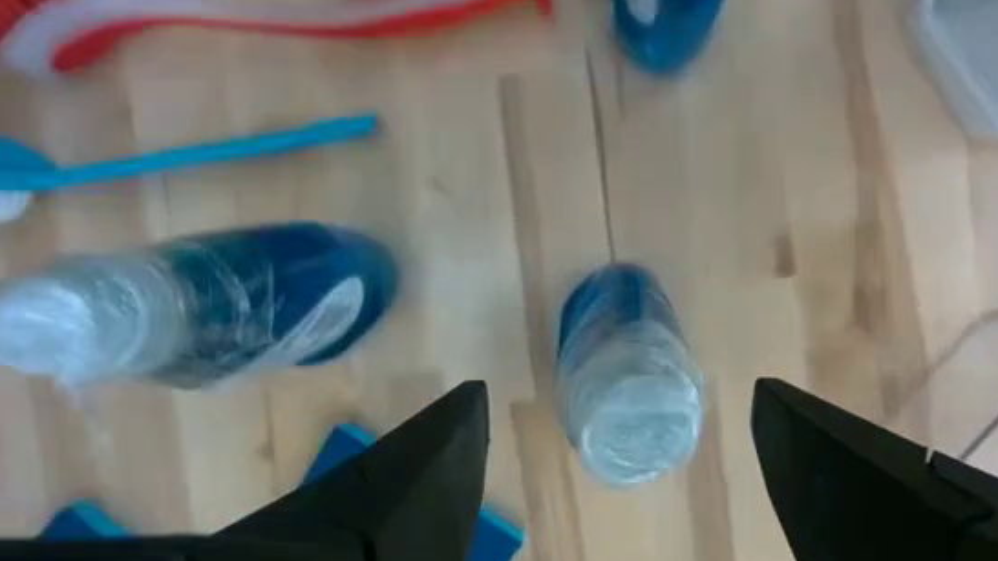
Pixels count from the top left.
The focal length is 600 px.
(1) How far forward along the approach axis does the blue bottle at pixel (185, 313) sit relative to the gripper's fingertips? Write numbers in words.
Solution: Four centimetres
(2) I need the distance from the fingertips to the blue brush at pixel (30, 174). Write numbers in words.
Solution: Thirty-one centimetres
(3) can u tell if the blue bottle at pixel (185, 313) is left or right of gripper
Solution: Left
